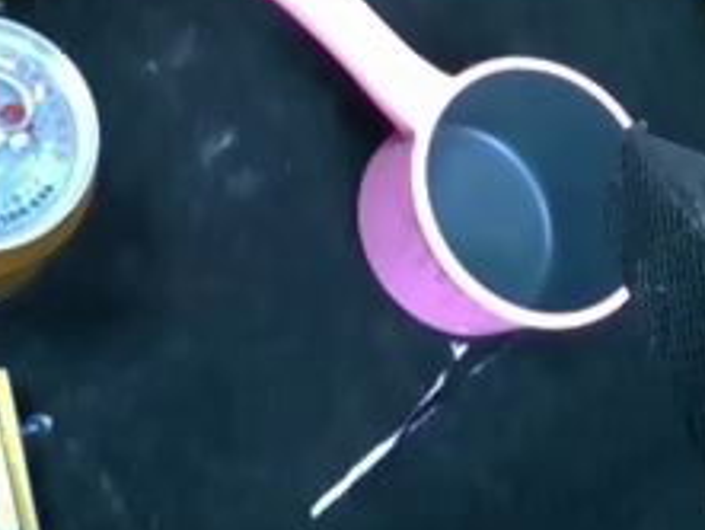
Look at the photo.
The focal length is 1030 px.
From where the camera sits, does the surface at 451,330 lie nearer than the surface at 97,419? Write 1 for yes and 0 for no.
0
Could you estimate how far the surface at 279,467 is from the camera? In inches, please.
approx. 13.4 inches
5 inches — is the surface at 116,445 closer than that to the camera? Write 1 for yes and 0 for no.
0
How far back from the lens is the surface at 518,288? In inches, please.
approx. 15.3 inches
Give the depth of the surface at 355,122 relative to the camera. In inches, please.
approx. 14.8 inches
Estimate the true distance between the surface at 518,288 and the surface at 97,419. In inches, please.
approx. 6.3 inches
